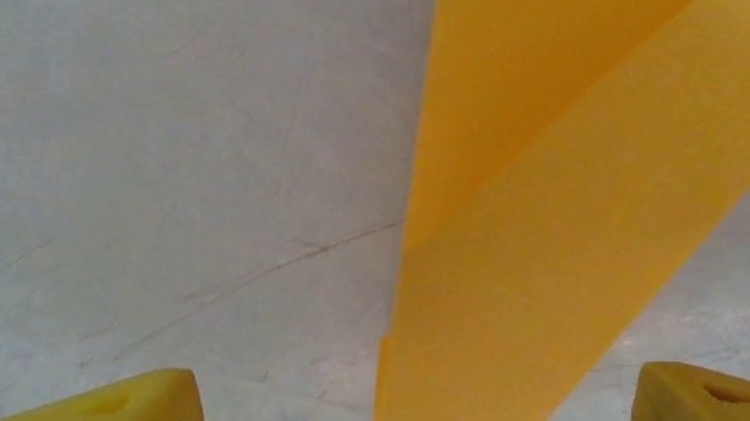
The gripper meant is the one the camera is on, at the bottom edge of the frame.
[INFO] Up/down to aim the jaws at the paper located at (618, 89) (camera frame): up
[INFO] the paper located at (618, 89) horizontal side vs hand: right
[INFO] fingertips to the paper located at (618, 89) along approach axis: 30 mm
